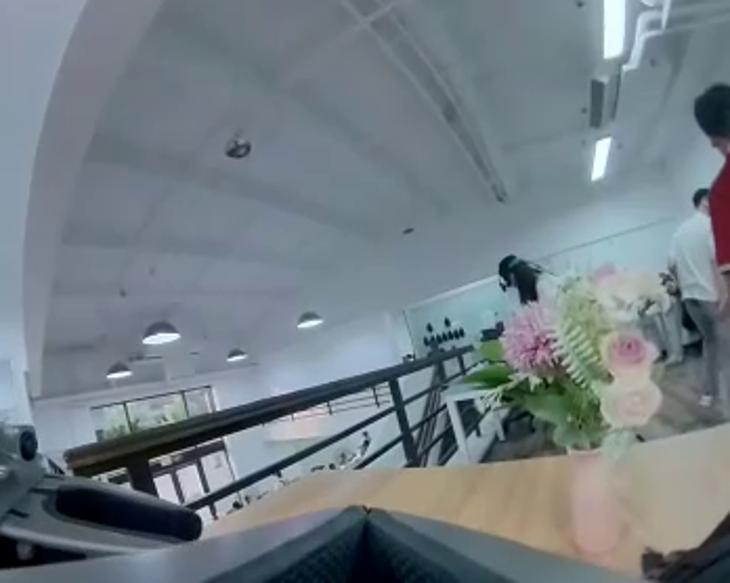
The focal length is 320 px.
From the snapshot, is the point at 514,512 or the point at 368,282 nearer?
the point at 514,512

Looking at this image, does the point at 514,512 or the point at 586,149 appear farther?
the point at 586,149

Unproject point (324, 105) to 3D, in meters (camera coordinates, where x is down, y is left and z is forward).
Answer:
(-1.933, 0.415, 3.148)

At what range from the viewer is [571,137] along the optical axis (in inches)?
156.64

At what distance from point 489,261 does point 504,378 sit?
573.7 cm

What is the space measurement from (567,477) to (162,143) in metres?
3.950

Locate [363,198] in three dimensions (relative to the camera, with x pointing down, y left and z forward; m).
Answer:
(-1.465, 0.017, 4.980)

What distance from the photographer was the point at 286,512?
23.25 inches

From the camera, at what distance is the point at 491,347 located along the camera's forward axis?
33.8 cm

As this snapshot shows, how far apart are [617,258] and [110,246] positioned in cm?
757.5

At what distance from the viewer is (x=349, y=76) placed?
2.855 m

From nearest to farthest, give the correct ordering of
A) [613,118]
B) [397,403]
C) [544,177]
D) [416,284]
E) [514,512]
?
[514,512], [397,403], [613,118], [544,177], [416,284]

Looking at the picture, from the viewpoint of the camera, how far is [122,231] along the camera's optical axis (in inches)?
147.04

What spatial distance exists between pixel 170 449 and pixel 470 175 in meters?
5.223

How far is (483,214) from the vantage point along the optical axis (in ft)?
18.845

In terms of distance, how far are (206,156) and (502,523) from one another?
3998 millimetres

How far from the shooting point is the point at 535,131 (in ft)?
12.643

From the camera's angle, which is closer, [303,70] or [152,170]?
[303,70]

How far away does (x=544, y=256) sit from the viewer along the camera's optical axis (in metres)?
5.045

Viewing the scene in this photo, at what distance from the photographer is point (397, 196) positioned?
509.9cm

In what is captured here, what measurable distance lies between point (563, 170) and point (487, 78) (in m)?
2.759

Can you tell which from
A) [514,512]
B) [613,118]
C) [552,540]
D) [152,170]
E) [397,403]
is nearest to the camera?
[552,540]

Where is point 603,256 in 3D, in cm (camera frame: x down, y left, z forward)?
(-69.8, -381.4, 447.5)
